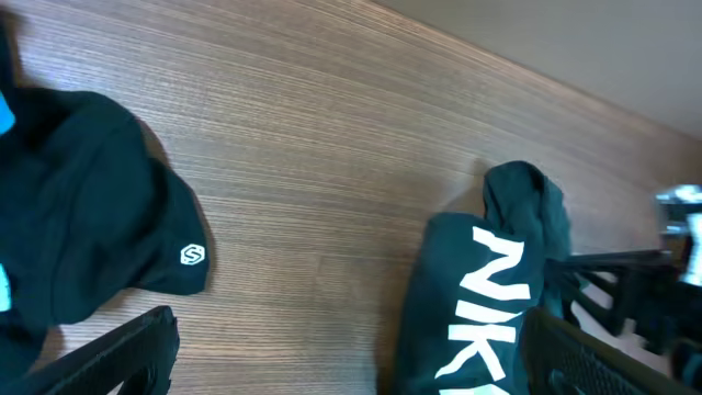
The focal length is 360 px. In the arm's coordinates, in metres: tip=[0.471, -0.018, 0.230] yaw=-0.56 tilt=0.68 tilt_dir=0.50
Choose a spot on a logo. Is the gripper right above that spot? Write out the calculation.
Logo: pixel (193, 251)
Where the gripper would land: (250, 267)
Gap right in the image ≈ -0.048 m
Gap up in the image ≈ 0.014 m
Image right, in the arm's axes = (cos(yaw), sin(yaw)) = (cos(-0.56), sin(-0.56)) = (0.847, -0.531)
Image up, in the arm's axes = (-sin(yaw), cos(yaw)) = (0.531, 0.847)
Move = gap right * image right + gap up * image up = -0.048 * (0.847, -0.531) + 0.014 * (0.531, 0.847) = (-0.033, 0.037) m
Goal = tip + move = (0.471, -0.018) + (-0.033, 0.037) = (0.438, 0.019) m
Distance to move = sqrt((-0.033)^2 + 0.037^2) = 0.050 m
Lined up (within 0.02 m)? 0.050 >= 0.02, so no
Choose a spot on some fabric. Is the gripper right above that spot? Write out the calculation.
Fabric: pixel (476, 283)
Where the gripper would land: (250, 267)
Gap right in the image ≈ 0.204 m
Gap up in the image ≈ -0.016 m
Image right, in the arm's axes = (cos(yaw), sin(yaw)) = (cos(-0.56), sin(-0.56)) = (0.847, -0.531)
Image up, in the arm's axes = (-sin(yaw), cos(yaw)) = (0.531, 0.847)
Move = gap right * image right + gap up * image up = 0.204 * (0.847, -0.531) + (-0.016) * (0.531, 0.847) = (0.164, -0.122) m
Goal = tip + move = (0.471, -0.018) + (0.164, -0.122) = (0.635, -0.140) m
Distance to move = sqrt(0.164^2 + (-0.122)^2) = 0.204 m
Lined up (within 0.02 m)? 0.204 >= 0.02, so no
